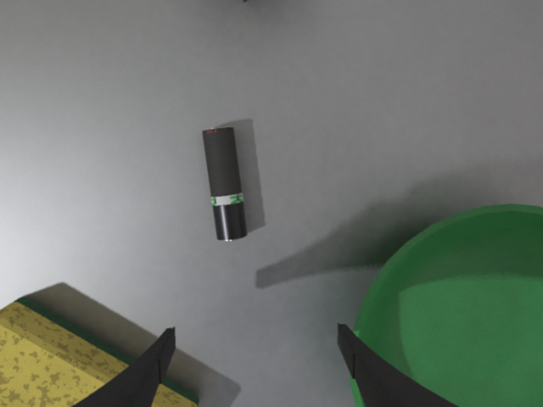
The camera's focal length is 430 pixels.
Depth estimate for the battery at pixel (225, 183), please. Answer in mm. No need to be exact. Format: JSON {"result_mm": 190}
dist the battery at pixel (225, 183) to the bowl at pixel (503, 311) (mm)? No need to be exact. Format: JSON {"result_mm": 151}
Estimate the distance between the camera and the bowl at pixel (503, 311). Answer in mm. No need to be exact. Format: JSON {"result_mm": 215}
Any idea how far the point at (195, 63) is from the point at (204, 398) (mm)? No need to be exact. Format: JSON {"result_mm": 162}
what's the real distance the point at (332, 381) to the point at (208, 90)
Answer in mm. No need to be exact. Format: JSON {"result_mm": 155}
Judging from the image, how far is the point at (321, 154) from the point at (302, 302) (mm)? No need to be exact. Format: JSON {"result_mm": 73}
